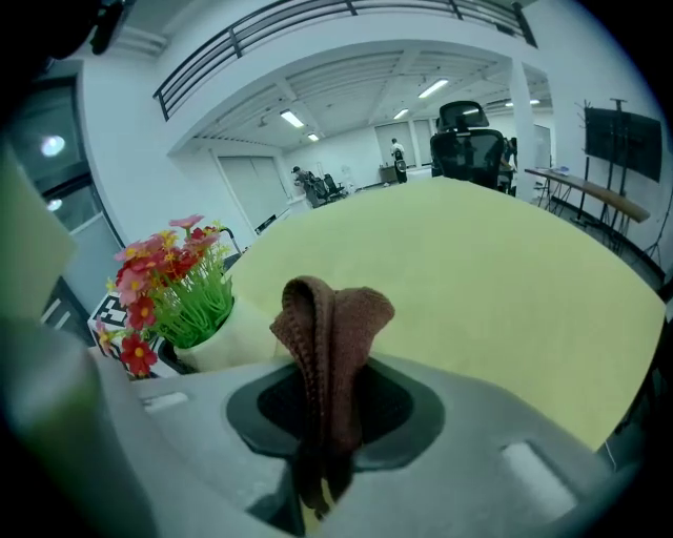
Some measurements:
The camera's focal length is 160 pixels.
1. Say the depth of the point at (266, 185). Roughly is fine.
439 centimetres
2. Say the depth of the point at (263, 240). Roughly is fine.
68 centimetres
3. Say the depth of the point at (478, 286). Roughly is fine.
18 centimetres
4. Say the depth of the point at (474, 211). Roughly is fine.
34 centimetres
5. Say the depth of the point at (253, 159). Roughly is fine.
382 centimetres
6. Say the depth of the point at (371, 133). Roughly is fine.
488 centimetres
